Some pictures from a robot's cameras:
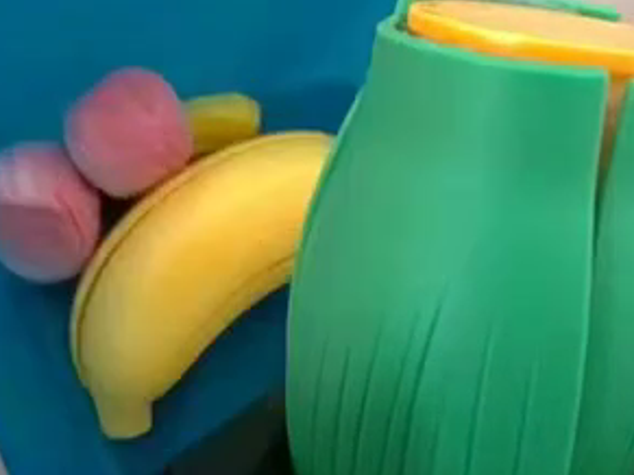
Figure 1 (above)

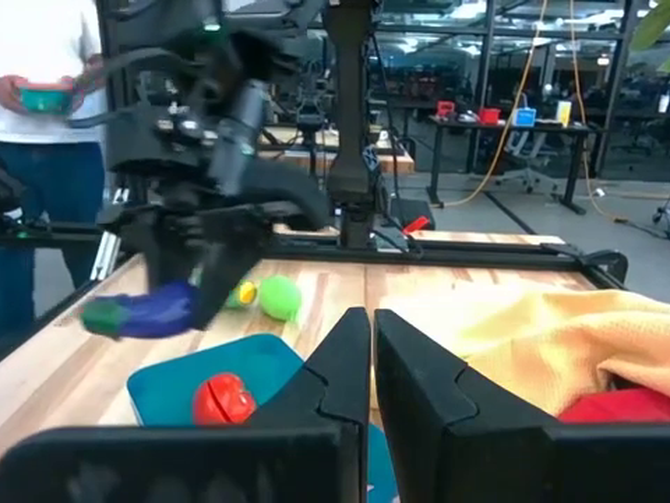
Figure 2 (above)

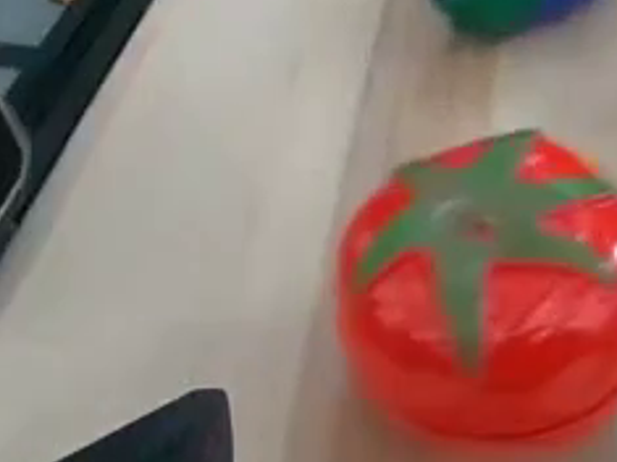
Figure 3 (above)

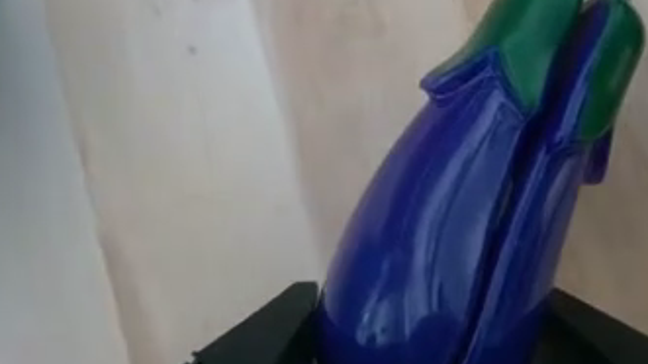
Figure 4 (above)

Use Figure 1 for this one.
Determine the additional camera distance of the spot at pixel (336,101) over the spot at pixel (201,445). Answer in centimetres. The extra depth of the spot at pixel (336,101) over the spot at pixel (201,445) is 12.0 centimetres.
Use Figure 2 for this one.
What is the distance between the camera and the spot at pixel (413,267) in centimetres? The range from the camera to the spot at pixel (413,267) is 72.8 centimetres.
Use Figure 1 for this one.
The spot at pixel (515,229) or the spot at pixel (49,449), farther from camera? Of the two, the spot at pixel (515,229) and the spot at pixel (49,449), the farther is the spot at pixel (49,449).
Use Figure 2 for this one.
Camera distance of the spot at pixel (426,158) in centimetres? From where the picture was taken, the spot at pixel (426,158) is about 466.4 centimetres away.
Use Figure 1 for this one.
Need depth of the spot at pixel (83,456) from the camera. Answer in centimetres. The z-distance from the camera to the spot at pixel (83,456) is 16.5 centimetres.
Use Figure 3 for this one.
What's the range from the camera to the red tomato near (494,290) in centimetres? The distance between the lens and the red tomato near (494,290) is 12.3 centimetres.
